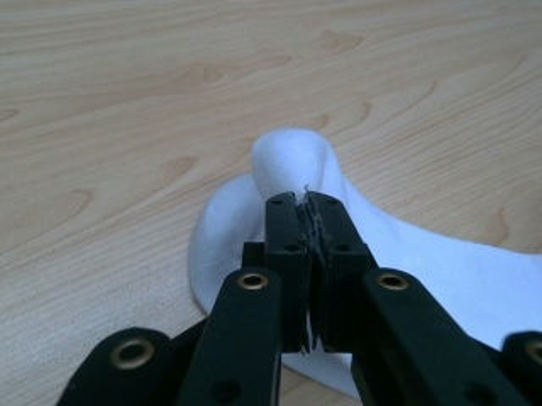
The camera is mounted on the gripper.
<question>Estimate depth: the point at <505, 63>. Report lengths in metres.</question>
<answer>Looks like 0.292 metres.</answer>
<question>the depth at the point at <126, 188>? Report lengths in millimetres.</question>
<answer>The camera is 165 millimetres from the point at <126, 188>.</answer>
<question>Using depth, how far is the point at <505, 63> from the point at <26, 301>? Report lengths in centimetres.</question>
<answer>Around 35.0 centimetres.</answer>
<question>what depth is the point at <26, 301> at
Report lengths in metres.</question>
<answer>About 0.130 metres from the camera.</answer>
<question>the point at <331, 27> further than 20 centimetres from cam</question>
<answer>Yep</answer>
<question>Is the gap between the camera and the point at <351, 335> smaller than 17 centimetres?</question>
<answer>Yep</answer>
